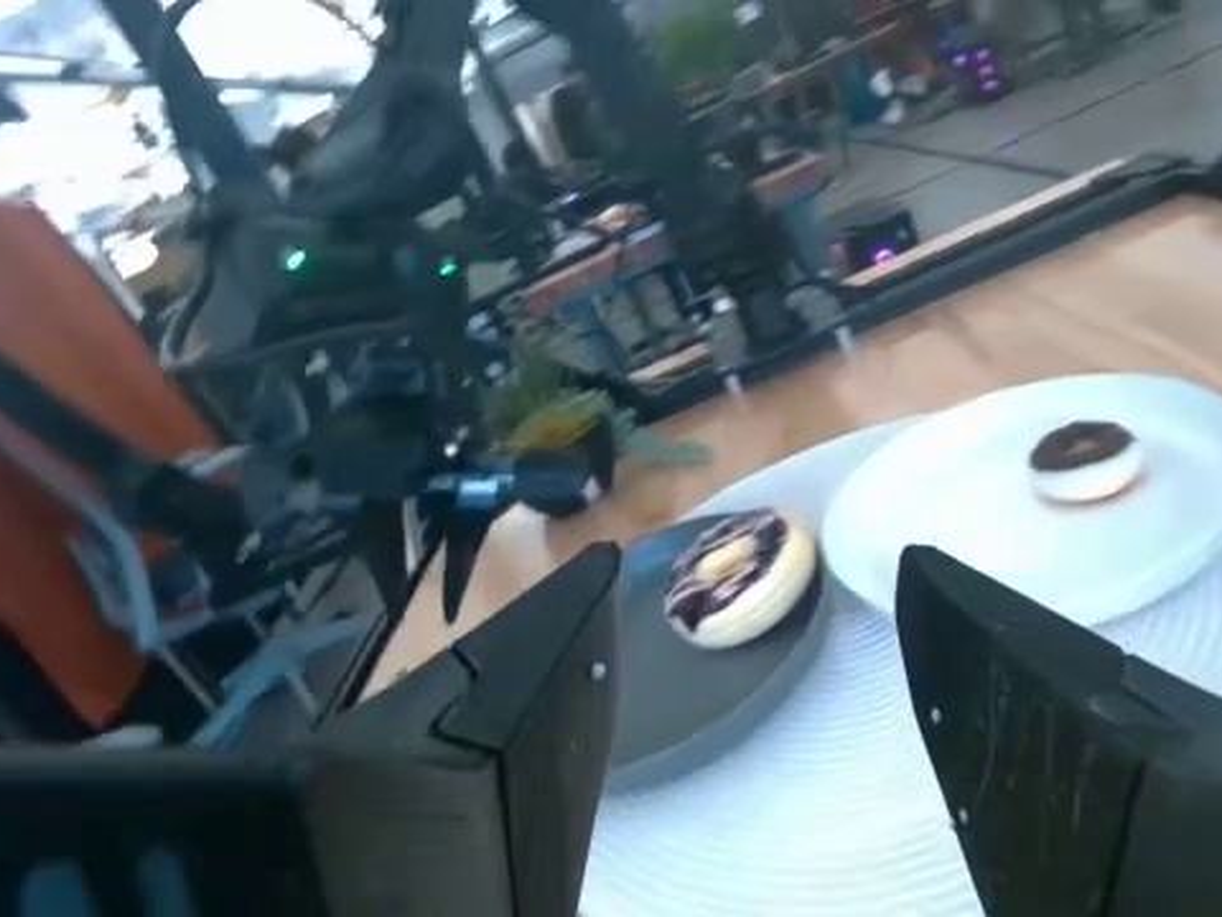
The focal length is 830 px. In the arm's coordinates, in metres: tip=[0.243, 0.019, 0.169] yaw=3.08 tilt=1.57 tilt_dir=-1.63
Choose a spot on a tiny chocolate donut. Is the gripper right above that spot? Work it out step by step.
Tiny chocolate donut: at (1090, 441)
Going straight down, the gripper lands: below the image
Error right in the image ≈ 0.128 m
Error up in the image ≈ 0.272 m
Image right, in the arm's axes = (cos(yaw), sin(yaw)) = (cos(3.08), sin(3.08)) = (-0.998, 0.062)
Image up, in the arm's axes = (-sin(yaw), cos(yaw)) = (-0.062, -0.998)
Move = error right × image right + error up × image up = 0.128 × (-0.998, 0.062) + 0.272 × (-0.062, -0.998) = (-0.145, -0.264) m
Target = tip + move = (0.243, 0.019) + (-0.145, -0.264) = (0.098, -0.245) m
Length of the move = √((-0.145)² + (-0.264)²) = 0.301 m
Lined up (within 0.02 m)? 0.301 ≥ 0.02, so no
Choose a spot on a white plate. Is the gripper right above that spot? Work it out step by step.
White plate: at (1095, 559)
Going straight down, the gripper lands: below the image
Error right in the image ≈ 0.100 m
Error up in the image ≈ 0.219 m
Image right, in the arm's axes = (cos(yaw), sin(yaw)) = (cos(3.08), sin(3.08)) = (-0.998, 0.062)
Image up, in the arm's axes = (-sin(yaw), cos(yaw)) = (-0.062, -0.998)
Move = error right × image right + error up × image up = 0.100 × (-0.998, 0.062) + 0.219 × (-0.062, -0.998) = (-0.113, -0.212) m
Target = tip + move = (0.243, 0.019) + (-0.113, -0.212) = (0.130, -0.193) m
Length of the move = √((-0.113)² + (-0.212)²) = 0.240 m
Lined up (within 0.02 m)? 0.240 ≥ 0.02, so no
